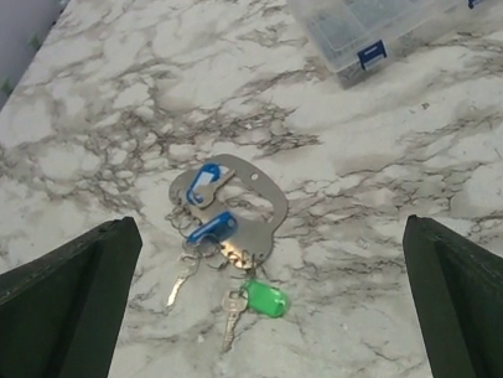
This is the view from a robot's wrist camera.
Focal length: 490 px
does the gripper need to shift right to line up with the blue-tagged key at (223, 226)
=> No.
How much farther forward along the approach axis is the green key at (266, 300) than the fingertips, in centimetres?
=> 9.5
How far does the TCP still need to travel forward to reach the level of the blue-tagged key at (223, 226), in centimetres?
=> 17.4
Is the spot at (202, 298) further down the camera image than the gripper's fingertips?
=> Yes.
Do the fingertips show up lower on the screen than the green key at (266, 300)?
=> No.
